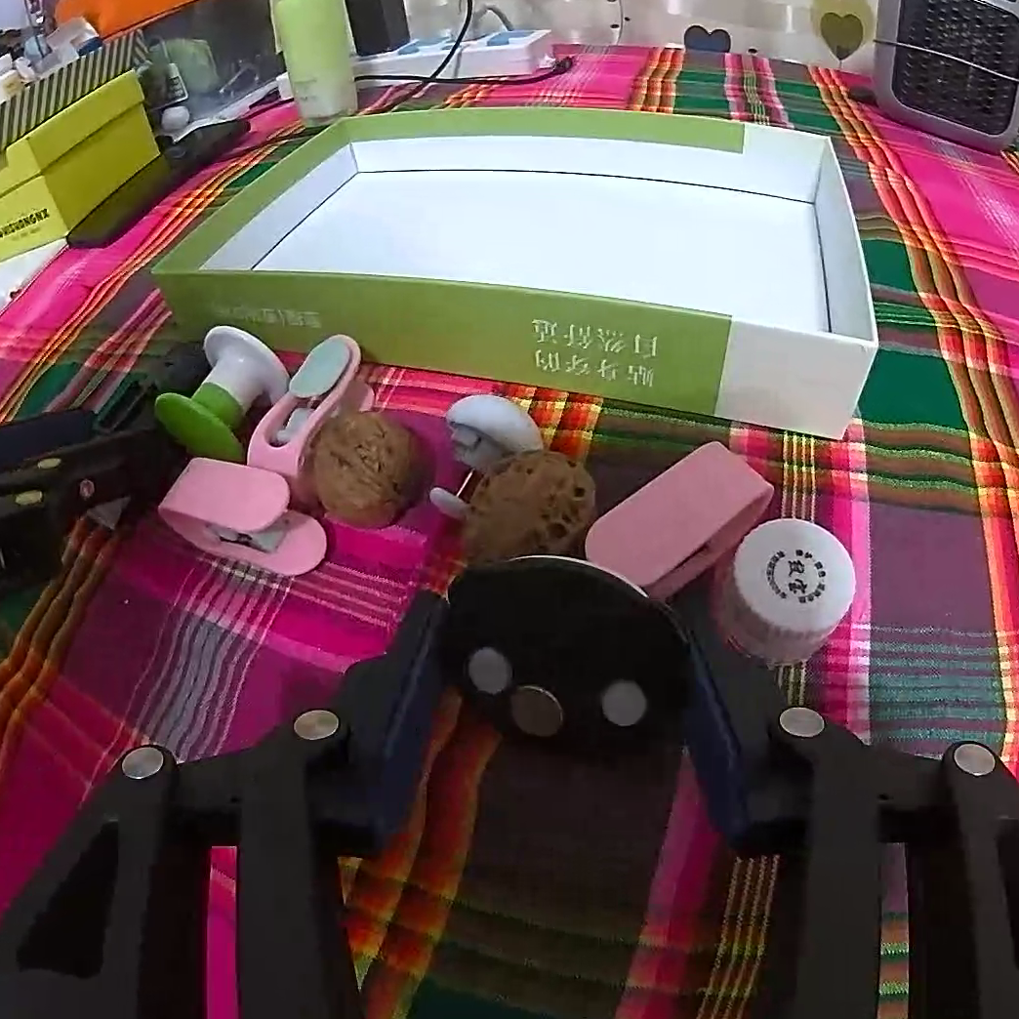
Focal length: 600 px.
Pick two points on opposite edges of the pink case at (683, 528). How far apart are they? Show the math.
True span ≈ 2.3 cm
Edge pixels: (650, 481), (711, 567)
Span in pixels = √((711 - 650)² + (567 - 481)²) = 105 px
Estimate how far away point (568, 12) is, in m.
0.468
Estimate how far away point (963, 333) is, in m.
0.178
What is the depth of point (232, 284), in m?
0.177
